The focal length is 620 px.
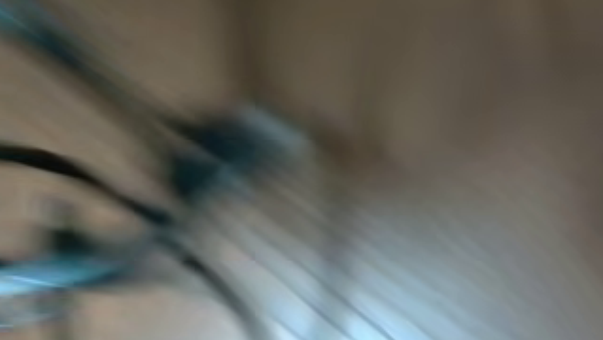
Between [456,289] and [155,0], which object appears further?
[155,0]

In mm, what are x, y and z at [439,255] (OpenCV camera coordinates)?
(43, 27, 195)

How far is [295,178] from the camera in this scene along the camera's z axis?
0.220 metres

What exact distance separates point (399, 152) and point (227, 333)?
0.301ft

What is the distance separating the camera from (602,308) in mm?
174

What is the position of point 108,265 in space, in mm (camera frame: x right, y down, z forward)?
(-83, 41, 254)

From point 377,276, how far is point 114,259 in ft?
0.379

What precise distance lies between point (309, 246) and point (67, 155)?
0.415ft

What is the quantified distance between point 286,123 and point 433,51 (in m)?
0.055

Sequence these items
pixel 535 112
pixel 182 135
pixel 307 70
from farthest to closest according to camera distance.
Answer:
pixel 182 135
pixel 307 70
pixel 535 112

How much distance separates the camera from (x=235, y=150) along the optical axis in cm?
23.2

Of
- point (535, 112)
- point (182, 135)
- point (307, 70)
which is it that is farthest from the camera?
point (182, 135)

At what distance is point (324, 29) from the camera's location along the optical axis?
22.1 centimetres

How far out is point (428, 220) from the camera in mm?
197

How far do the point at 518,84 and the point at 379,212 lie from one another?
57mm

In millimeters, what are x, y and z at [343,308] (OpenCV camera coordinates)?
(14, 47, 206)

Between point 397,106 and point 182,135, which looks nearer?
point 397,106

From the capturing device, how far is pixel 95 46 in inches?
10.59

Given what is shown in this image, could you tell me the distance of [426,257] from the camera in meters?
0.196

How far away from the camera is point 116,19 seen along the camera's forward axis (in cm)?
26.4

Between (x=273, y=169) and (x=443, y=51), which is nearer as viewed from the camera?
(x=443, y=51)

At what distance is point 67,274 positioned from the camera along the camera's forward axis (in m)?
0.265

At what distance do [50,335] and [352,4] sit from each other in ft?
0.630
